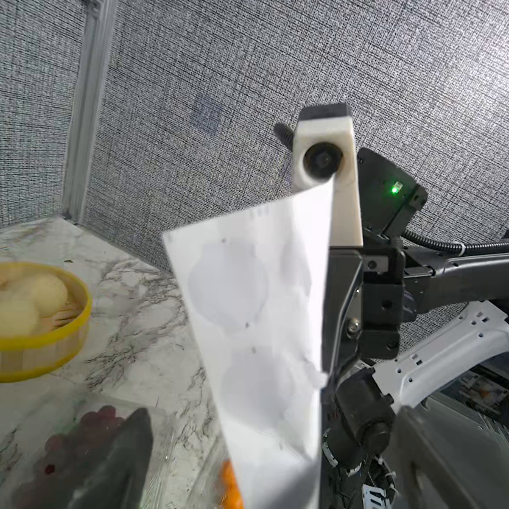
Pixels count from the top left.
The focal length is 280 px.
Query: Give me the depth of the yellow bamboo steamer at (11, 359).
Result: 33.8 cm
Query: Where does the yellow bamboo steamer at (11, 359) sit laterally compared with the fingertips?
Result: 30.6 cm left
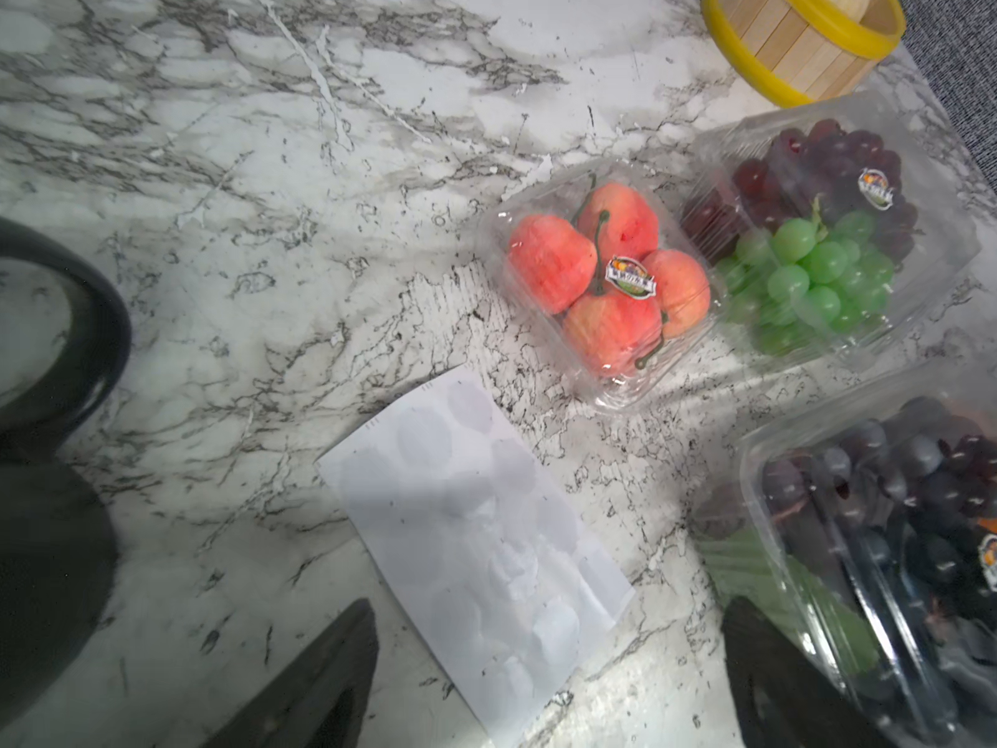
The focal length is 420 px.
Query: Give me the depth of the white sticker sheet at (473, 537).
Result: 15.8 cm
Query: Where does the white sticker sheet at (473, 537) sit laterally compared with the fingertips?
Result: 2.6 cm left
